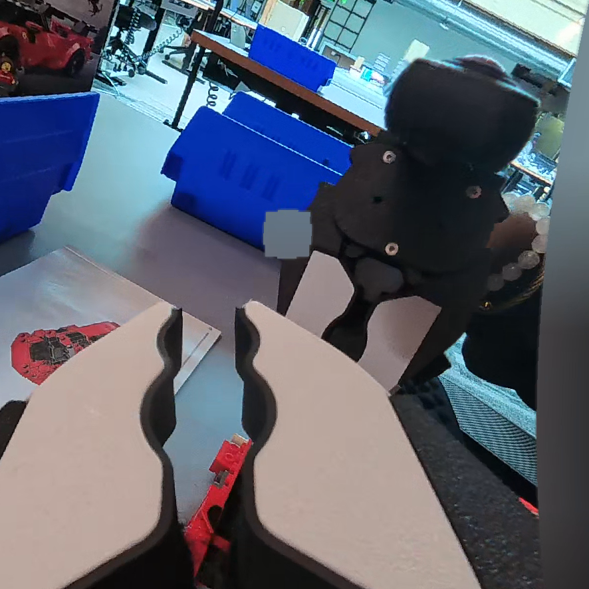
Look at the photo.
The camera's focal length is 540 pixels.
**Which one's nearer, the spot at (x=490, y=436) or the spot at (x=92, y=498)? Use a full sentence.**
Looking at the spot at (x=490, y=436) and the spot at (x=92, y=498), what sits nearer the lens is the spot at (x=92, y=498).

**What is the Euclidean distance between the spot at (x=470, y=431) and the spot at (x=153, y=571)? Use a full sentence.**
A straight line from the spot at (x=470, y=431) to the spot at (x=153, y=571) would be 49.1 cm long.

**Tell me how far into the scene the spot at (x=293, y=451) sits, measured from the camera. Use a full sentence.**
From the viewpoint of this photo, the spot at (x=293, y=451) is 8.3 cm away.

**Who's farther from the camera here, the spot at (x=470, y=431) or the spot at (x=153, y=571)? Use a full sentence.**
Of the spot at (x=470, y=431) and the spot at (x=153, y=571), the more remote from the camera is the spot at (x=470, y=431).

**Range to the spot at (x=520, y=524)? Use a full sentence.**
Looking through the camera, the spot at (x=520, y=524) is about 7.5 cm away.

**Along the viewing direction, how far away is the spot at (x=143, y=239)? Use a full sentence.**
The spot at (x=143, y=239) lies at roughly 44.1 cm from the camera.

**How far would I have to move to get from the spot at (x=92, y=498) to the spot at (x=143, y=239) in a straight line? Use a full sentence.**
In the real scene, the spot at (x=92, y=498) and the spot at (x=143, y=239) are separated by 39.1 cm, point to point.

